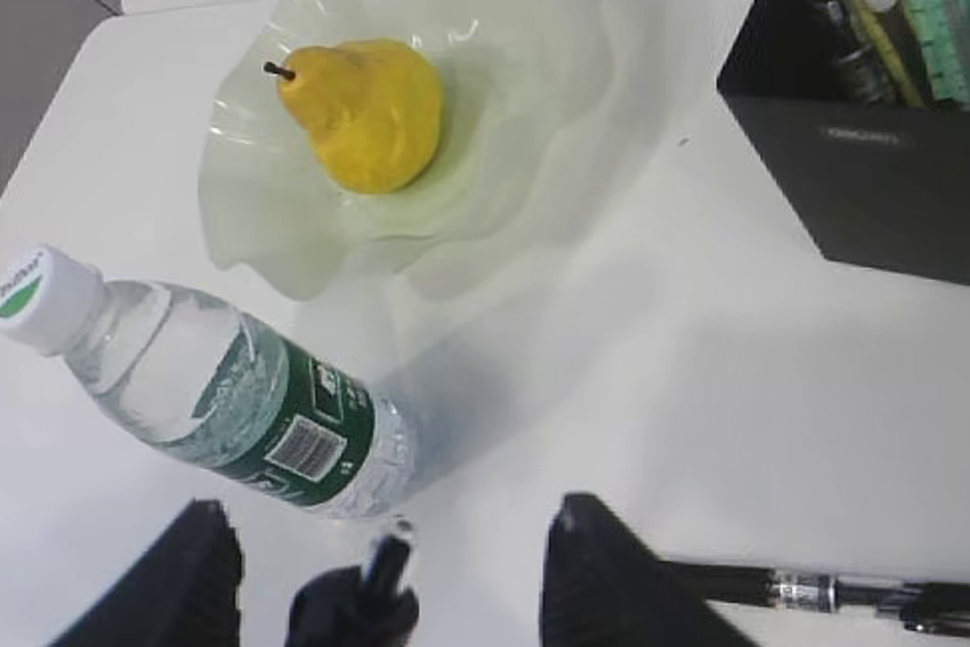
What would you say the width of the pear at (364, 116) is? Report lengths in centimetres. ~6.9 cm
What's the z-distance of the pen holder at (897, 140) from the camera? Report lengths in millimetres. ~249 mm
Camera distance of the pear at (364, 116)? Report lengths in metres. ~0.449 m
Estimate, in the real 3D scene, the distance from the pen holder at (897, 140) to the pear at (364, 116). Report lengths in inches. ~9.8 in
